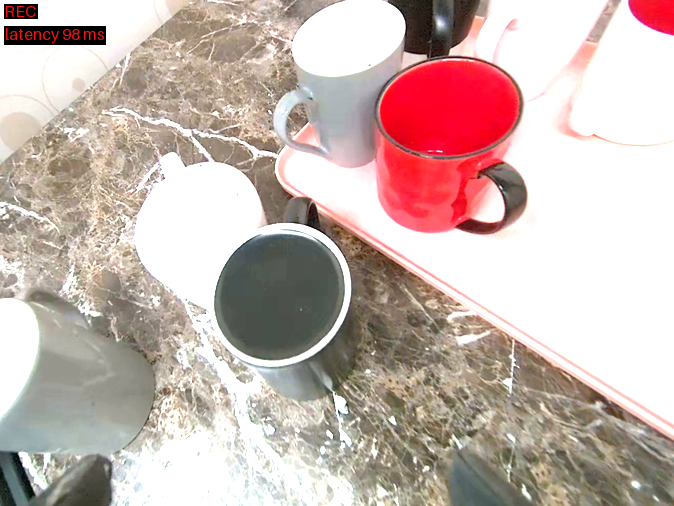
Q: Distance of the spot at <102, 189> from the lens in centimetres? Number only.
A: 36.9
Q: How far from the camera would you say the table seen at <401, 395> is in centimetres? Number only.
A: 24.8
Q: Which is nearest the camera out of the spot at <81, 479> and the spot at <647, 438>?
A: spot at <81, 479>
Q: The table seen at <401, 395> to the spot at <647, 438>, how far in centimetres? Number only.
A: 13.5
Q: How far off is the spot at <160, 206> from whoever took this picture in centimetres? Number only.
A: 23.3
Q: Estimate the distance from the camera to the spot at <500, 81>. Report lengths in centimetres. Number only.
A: 25.7
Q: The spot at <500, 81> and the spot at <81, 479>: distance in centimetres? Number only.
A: 29.1
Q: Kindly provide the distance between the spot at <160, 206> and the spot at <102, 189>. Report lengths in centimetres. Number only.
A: 20.4
